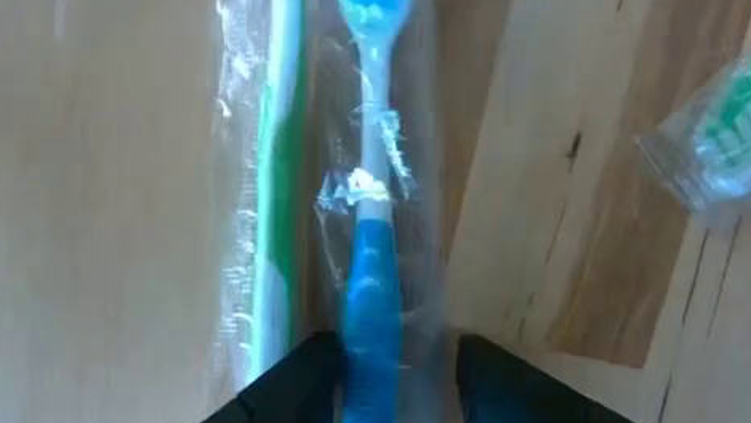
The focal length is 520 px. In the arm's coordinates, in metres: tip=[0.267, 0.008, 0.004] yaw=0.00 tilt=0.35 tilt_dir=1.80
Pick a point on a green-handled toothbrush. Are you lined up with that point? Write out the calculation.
Green-handled toothbrush: pixel (276, 177)
Where the gripper would land: (398, 366)
Offset right in the picture ≈ -0.024 m
Offset up in the picture ≈ 0.038 m
Picture right, in the arm's axes = (cos(yaw), sin(yaw)) = (cos(0.00), sin(0.00)) = (1.000, 0.000)
Picture up, in the arm's axes = (-sin(yaw), cos(yaw)) = (0.000, 1.000)
Move = offset right × picture right + offset up × picture up = -0.024 × (1.000, 0.000) + 0.038 × (0.000, 1.000) = (-0.024, 0.038) m
Target = tip + move = (0.267, 0.008) + (-0.024, 0.038) = (0.243, 0.046) m
Length of the move = √((-0.024)² + 0.038²) = 0.045 m
Lined up (within 0.02 m)? 0.045 ≥ 0.02, so no
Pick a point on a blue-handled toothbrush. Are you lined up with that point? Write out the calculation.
Blue-handled toothbrush: pixel (372, 289)
Where the gripper would land: (398, 366)
Offset right in the picture ≈ -0.005 m
Offset up in the picture ≈ 0.017 m
Picture right, in the arm's axes = (cos(yaw), sin(yaw)) = (cos(0.00), sin(0.00)) = (1.000, 0.000)
Picture up, in the arm's axes = (-sin(yaw), cos(yaw)) = (0.000, 1.000)
Move = offset right × picture right + offset up × picture up = -0.005 × (1.000, 0.000) + 0.017 × (0.000, 1.000) = (-0.005, 0.017) m
Target = tip + move = (0.267, 0.008) + (-0.005, 0.017) = (0.262, 0.025) m
Length of the move = √((-0.005)² + 0.017²) = 0.018 m
Lined up (within 0.02 m)? 0.018 < 0.02, so yes
